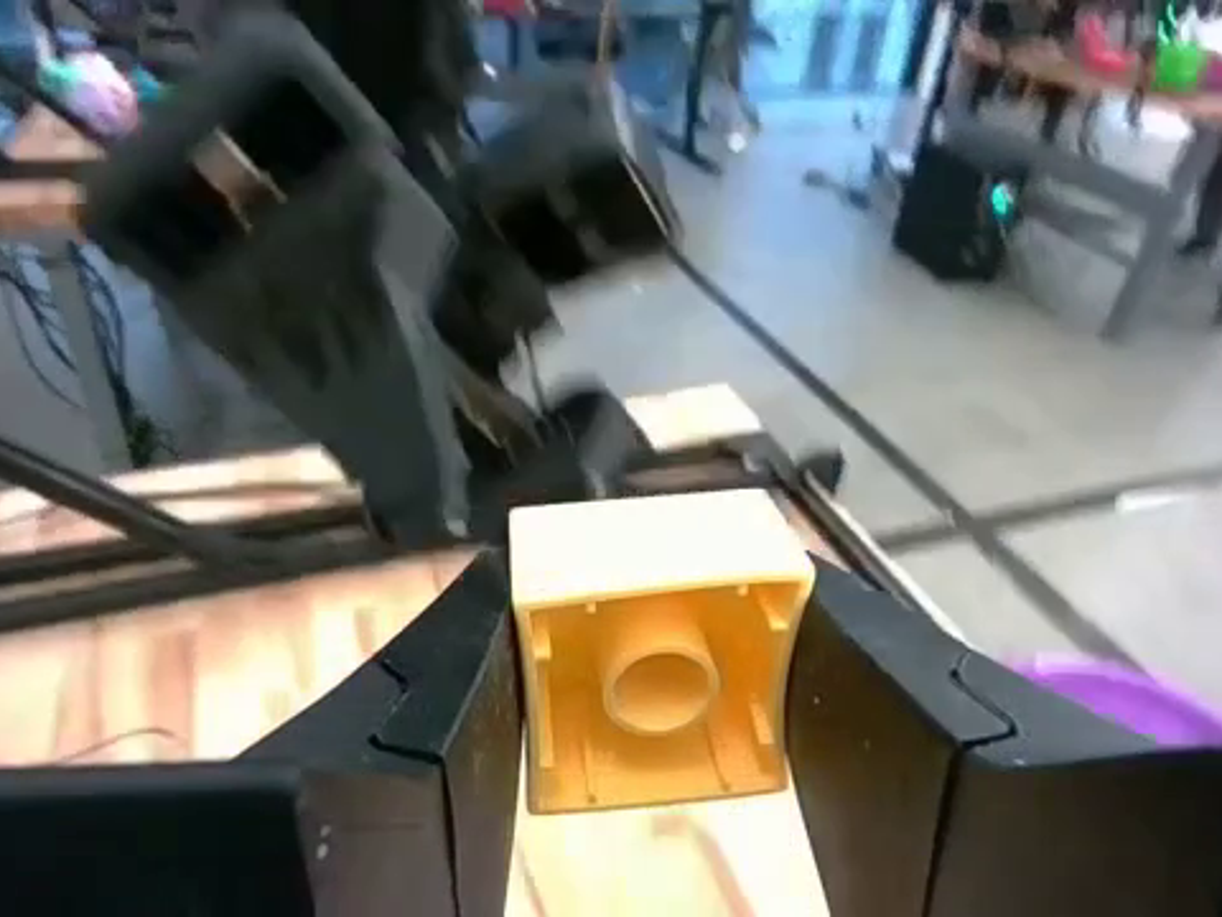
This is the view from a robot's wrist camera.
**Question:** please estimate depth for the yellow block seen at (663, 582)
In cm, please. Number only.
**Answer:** 8.6

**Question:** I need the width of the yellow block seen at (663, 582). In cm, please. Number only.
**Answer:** 3.0

